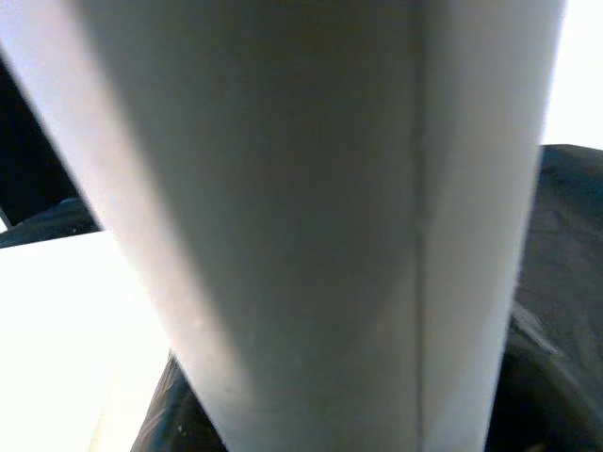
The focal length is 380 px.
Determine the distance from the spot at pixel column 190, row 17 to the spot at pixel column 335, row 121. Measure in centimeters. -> Looks like 1.8 cm.
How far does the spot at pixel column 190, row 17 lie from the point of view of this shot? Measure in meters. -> Around 0.039 m.
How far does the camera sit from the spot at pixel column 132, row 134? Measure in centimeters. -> I'd say 4.6 cm.
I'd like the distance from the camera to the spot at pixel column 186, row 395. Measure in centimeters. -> Roughly 6.3 cm from the viewpoint.
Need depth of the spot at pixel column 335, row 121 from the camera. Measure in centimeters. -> Roughly 4.0 cm.
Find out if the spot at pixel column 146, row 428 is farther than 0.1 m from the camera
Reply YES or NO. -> NO
